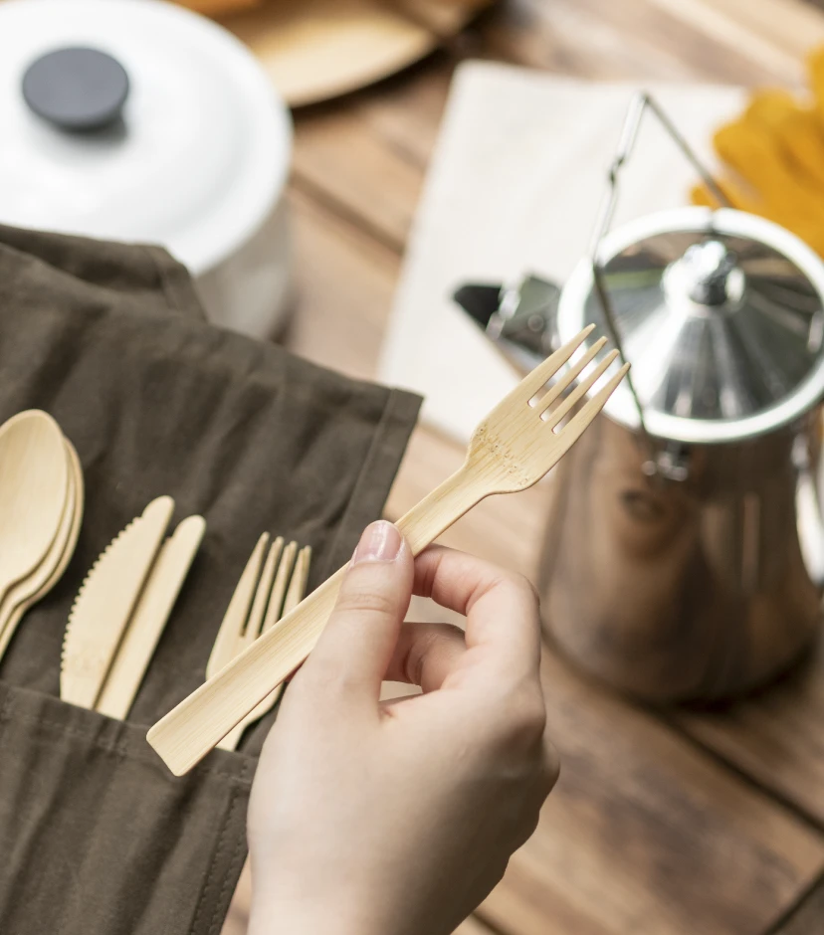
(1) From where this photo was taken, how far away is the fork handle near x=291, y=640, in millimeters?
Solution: 480 mm
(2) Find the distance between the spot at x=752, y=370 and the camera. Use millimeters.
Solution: 562 mm
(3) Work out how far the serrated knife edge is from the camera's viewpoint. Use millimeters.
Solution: 520 mm
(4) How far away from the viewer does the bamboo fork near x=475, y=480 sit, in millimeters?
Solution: 491 mm
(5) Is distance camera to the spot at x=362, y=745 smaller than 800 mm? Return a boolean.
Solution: True
